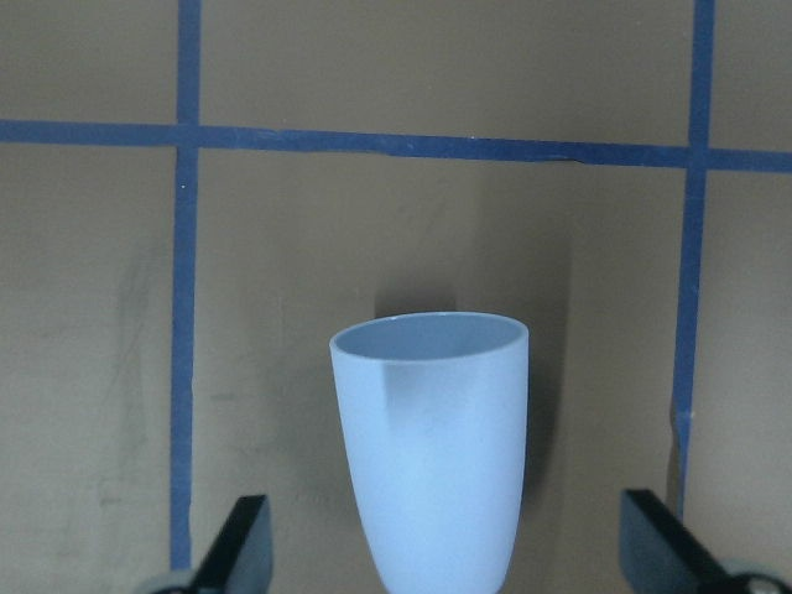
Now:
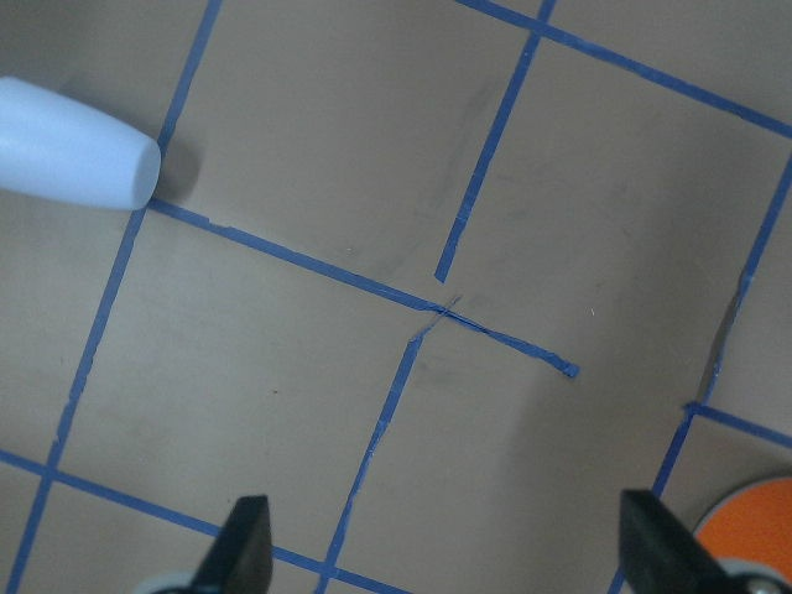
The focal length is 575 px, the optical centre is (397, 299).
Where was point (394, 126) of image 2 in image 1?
[11, 381]
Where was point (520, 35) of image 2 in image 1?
[160, 158]
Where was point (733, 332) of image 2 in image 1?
[685, 505]
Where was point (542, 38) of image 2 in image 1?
[200, 151]
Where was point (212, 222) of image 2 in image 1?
out of view
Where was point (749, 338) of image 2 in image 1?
[714, 505]
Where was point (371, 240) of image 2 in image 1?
[48, 571]
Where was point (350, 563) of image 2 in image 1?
out of view
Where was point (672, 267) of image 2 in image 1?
[552, 441]
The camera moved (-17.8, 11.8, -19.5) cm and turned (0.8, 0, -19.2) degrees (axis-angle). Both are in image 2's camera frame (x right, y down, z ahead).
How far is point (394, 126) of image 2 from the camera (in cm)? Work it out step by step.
In image 1: (11, 381)
Lens distortion: small
Without the rotation = (11, 381) rotated by (-0.8, 0, 19.2) degrees = (4, 257)
Disparity in x = 4 − 394 = -390 px
Pixels from centre = 4 − 397 = -393 px
Depth = (focal length × move right − pixels from centre × move ahead) ÷ disparity = (575 × (-17.8) − (-393) × (-19.5)) ÷ (-390) = (-10235 − 7663.5) ÷ (-390) = -17898.5 ÷ (-390) = 45.9 cm
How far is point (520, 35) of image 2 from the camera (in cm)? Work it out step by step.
In image 1: (160, 158)
Lens distortion: small
Without the rotation = (160, 158) rotated by (-0.8, 0, 19.2) degrees = (219, 97)
Disparity in x = 219 − 520 = -301 px
Pixels from centre = 219 − 397 = -178 px
Depth = (focal length × move right − pixels from centre × move ahead) ÷ disparity = (575 × (-17.8) − (-178) × (-19.5)) ÷ (-301) = (-10235 − 3471) ÷ (-301) = -13706 ÷ (-301) = 45.5 cm
